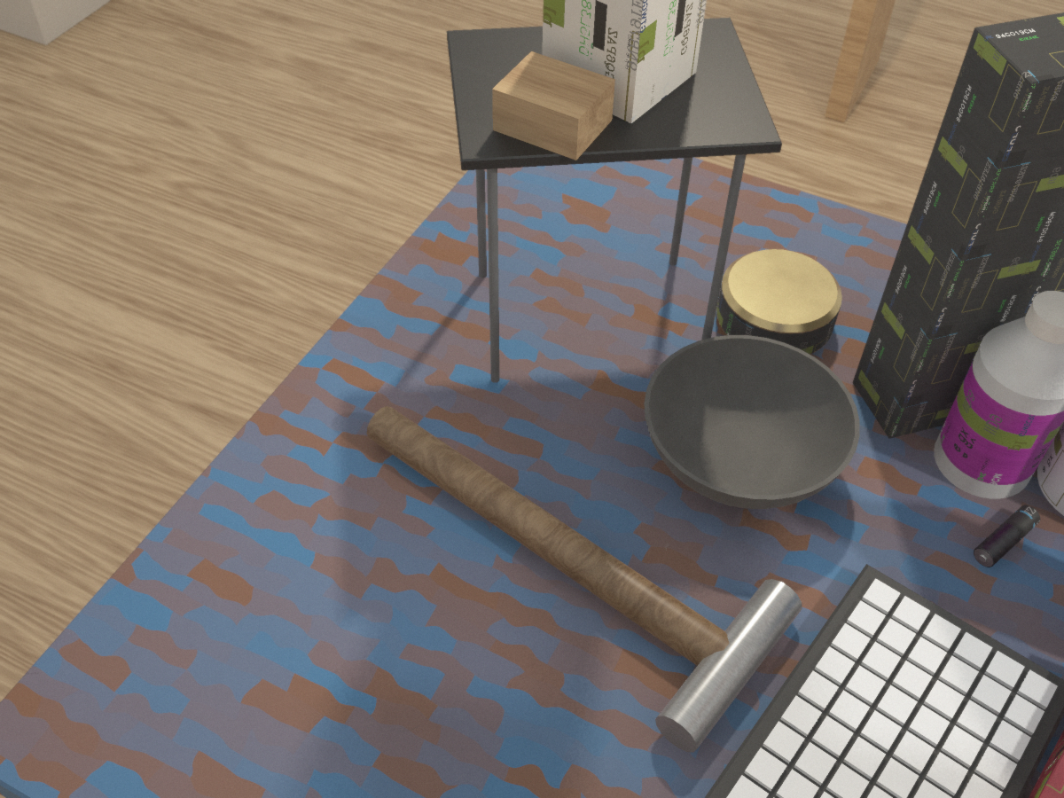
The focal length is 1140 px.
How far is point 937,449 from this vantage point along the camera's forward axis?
0.748 m

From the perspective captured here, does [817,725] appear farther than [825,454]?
No

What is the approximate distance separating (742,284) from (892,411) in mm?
139

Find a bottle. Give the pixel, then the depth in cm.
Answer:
(1007, 404), 67.1 cm

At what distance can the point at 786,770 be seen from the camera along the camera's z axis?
23.56 inches

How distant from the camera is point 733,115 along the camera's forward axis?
0.663 m

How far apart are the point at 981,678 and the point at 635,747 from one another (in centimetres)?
19.7

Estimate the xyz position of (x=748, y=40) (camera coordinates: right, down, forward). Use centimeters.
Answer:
(41.3, -68.4, 216.9)

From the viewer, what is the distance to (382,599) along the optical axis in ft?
2.223

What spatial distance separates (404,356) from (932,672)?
40.1 cm

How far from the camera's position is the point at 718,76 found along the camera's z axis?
688 millimetres

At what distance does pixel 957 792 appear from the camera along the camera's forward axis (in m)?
0.592

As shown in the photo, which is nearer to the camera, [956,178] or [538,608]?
[956,178]

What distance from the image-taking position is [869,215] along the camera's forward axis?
91.4 cm

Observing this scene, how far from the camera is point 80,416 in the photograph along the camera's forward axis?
5.057 feet

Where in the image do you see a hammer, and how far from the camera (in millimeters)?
(612, 582), 660 millimeters

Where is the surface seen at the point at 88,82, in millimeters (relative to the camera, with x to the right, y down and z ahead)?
(-799, -571, 2048)

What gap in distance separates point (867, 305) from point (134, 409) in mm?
1063

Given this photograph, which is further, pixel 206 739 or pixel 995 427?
pixel 995 427
